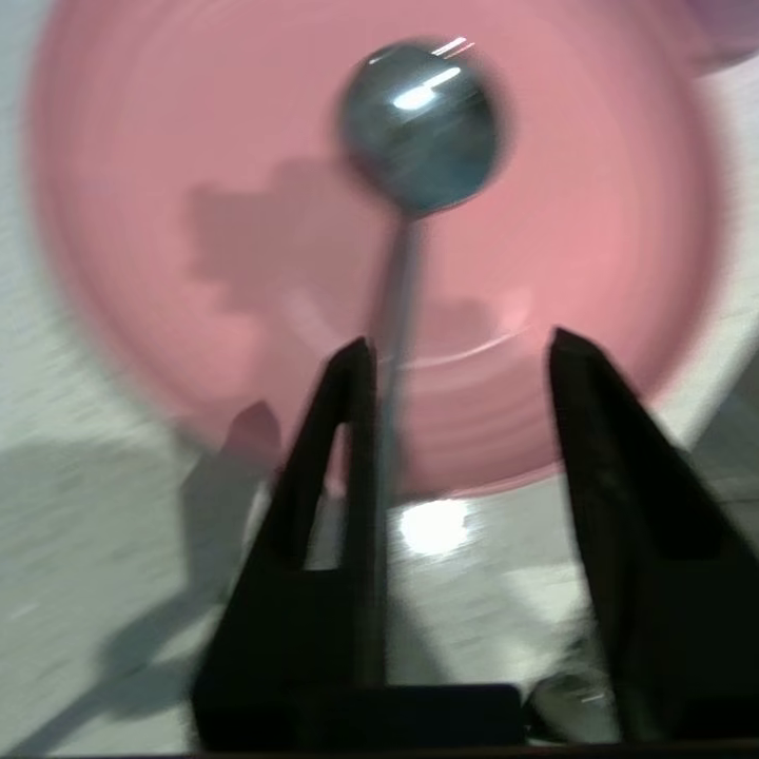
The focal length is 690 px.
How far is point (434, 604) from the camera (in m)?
0.192
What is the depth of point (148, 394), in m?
0.178
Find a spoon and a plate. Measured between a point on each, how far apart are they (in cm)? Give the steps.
Spoon: pixel (420, 128), depth ≈ 20.5 cm
Plate: pixel (584, 211), depth ≈ 21.4 cm
Gap in the image plane ≈ 5.6 cm
Depth gap = 21.4 - 20.5 = 0.9 cm
Straight-line distance = sqrt(gap in the image plane^2 + depth gap^2) = sqrt(5.6^2 + 0.9^2) = 5.7 cm
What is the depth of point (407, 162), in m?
0.204
